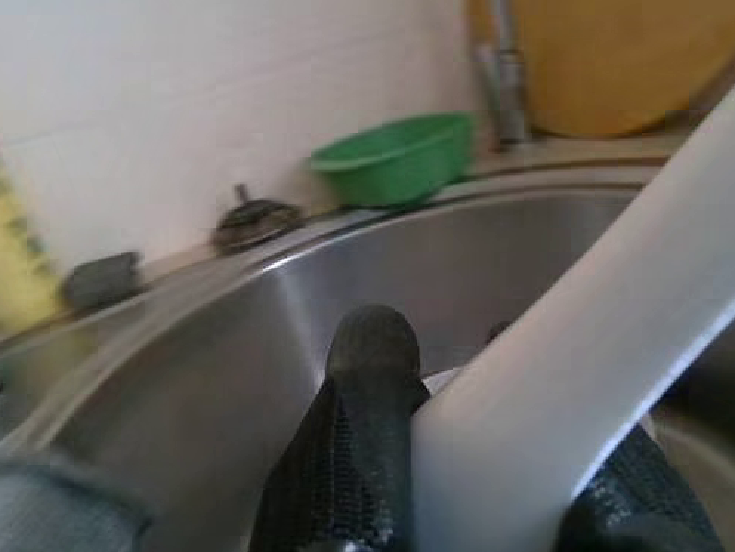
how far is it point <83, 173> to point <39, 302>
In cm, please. 10
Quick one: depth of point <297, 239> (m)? 0.46
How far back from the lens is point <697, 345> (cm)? 7
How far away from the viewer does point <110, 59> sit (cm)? 45
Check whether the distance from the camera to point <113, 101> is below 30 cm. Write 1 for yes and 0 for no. 0
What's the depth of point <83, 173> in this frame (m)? 0.46
